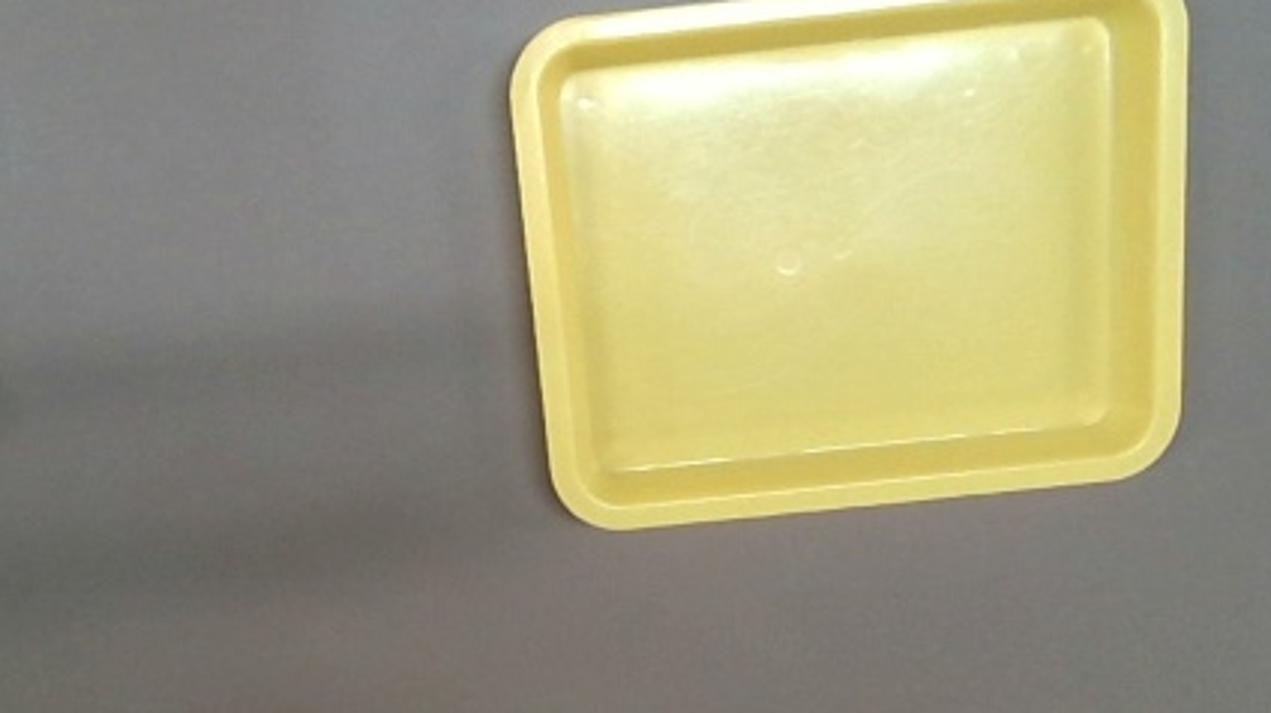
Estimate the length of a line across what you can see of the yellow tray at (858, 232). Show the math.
Actual size: about 33.1 cm
Edges: (533, 279), (1183, 212)
Size in the image = sqrt((1183 - 533)^2 + (279 - 212)^2) = 653 px
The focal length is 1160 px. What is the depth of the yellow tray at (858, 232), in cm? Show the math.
Depth = focal length * actual size / size in the image = 1160 * 33.1 / 653 = 58.8 cm
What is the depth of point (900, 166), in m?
0.604
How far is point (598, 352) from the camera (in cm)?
62.9
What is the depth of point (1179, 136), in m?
0.574
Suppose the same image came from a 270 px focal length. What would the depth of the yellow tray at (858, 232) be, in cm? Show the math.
Depth = focal length * actual size / size in the image = 270 * 33.1 / 653 = 13.7 cm
